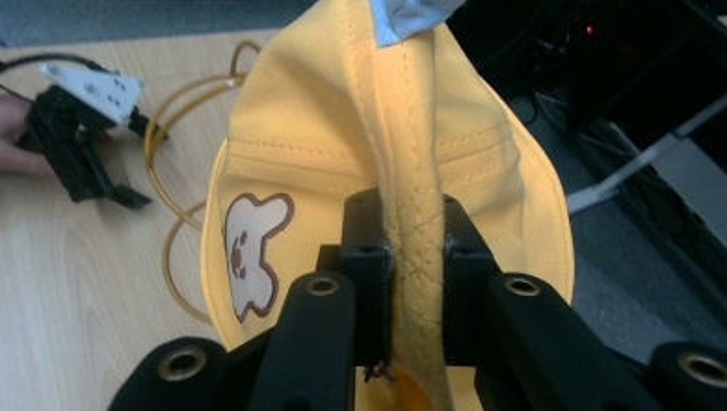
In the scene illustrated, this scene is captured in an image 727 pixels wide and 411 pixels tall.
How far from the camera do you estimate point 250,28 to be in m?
1.58

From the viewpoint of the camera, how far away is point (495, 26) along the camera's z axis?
1447 mm

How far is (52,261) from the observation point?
38.1 centimetres

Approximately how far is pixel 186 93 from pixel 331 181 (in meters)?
0.49

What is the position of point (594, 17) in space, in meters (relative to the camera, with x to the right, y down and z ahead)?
(1.019, -0.831, 1.788)

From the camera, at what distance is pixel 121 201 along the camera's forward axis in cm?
40.7

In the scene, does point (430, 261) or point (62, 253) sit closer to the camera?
point (430, 261)

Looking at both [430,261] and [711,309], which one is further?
[711,309]

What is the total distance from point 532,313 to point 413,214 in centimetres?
2.9

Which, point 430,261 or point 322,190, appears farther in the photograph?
point 322,190

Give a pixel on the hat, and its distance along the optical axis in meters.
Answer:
[383, 170], 0.087 meters

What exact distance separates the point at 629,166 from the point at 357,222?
5.772 feet

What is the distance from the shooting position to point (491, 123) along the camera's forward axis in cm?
14.0

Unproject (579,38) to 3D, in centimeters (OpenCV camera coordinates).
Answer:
(92.9, -72.2, 174.3)

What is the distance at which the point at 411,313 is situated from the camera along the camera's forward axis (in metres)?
0.08

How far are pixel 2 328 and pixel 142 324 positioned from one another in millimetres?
108

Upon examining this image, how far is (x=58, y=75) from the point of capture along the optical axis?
1.029 ft

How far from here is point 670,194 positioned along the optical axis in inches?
74.28
